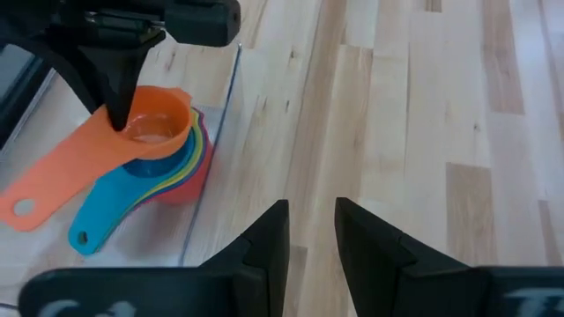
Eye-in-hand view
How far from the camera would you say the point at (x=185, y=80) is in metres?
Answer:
0.358 m
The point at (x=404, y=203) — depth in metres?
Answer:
0.288 m
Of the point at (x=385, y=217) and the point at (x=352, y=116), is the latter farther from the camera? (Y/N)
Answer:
Y
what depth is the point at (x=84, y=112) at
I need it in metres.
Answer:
0.344 m
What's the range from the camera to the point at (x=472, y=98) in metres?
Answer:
0.334 m
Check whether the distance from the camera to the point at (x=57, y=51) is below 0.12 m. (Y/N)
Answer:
N
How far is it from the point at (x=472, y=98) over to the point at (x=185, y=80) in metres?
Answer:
0.349 m
